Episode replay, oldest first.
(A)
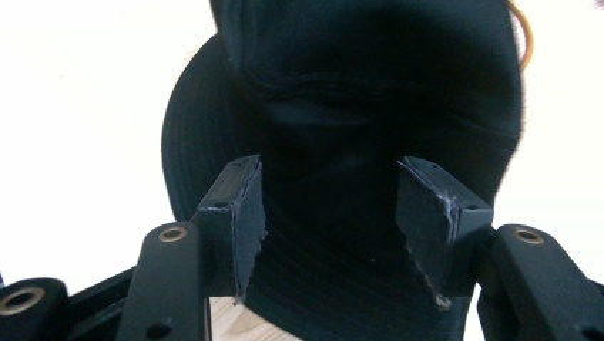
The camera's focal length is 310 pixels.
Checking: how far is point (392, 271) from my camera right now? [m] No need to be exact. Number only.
0.21
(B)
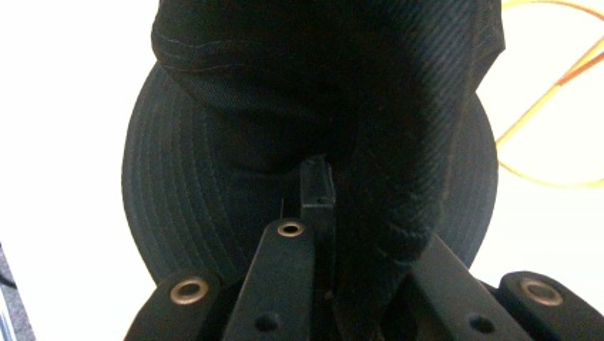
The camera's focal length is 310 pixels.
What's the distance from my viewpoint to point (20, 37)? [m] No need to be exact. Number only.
0.27
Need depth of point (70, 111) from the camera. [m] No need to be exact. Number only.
0.25
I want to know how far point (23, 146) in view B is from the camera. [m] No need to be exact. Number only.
0.25
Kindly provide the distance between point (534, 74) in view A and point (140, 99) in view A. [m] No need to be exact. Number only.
0.36
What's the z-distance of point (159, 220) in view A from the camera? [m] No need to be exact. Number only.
0.22
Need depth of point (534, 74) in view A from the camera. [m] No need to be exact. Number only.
0.29
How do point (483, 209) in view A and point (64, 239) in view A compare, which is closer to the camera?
point (483, 209) in view A
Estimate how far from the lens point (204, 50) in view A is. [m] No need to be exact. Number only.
0.27
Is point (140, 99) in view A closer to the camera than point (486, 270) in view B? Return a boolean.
false
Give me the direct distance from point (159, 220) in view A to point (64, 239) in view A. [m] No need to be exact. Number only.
0.06
